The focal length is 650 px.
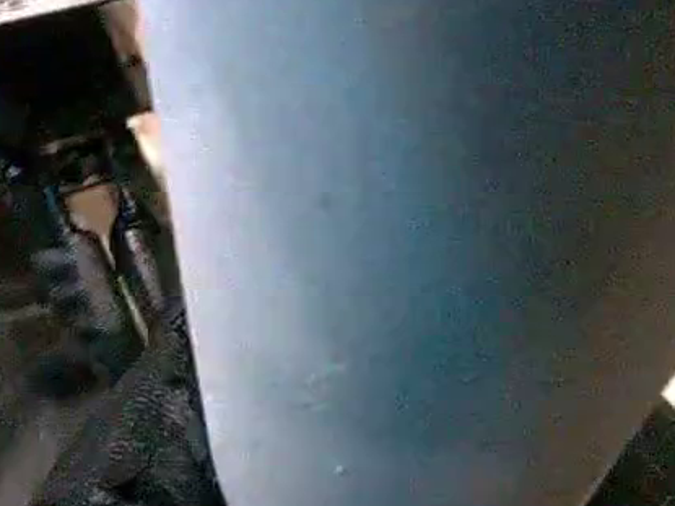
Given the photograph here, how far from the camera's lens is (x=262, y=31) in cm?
4.1

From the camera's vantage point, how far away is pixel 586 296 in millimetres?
50

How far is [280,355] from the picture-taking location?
5.7cm

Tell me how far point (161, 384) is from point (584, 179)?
59mm

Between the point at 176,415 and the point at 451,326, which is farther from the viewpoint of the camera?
the point at 176,415

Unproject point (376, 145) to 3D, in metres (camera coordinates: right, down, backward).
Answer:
(0.003, -0.007, -0.042)

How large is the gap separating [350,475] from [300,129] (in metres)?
0.037

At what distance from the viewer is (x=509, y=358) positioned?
53mm

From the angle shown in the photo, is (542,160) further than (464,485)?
No

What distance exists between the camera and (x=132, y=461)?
0.071 m

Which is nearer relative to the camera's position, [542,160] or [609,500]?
[542,160]

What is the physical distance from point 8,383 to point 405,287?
21.8cm

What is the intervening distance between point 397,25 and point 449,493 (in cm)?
4.6

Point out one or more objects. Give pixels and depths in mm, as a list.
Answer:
- leg [449,262]: 47 mm

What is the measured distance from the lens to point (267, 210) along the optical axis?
0.160 ft

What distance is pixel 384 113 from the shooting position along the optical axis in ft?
0.135

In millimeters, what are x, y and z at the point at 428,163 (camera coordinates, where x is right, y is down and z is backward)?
(6, -6, -42)

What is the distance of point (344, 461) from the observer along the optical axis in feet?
0.205
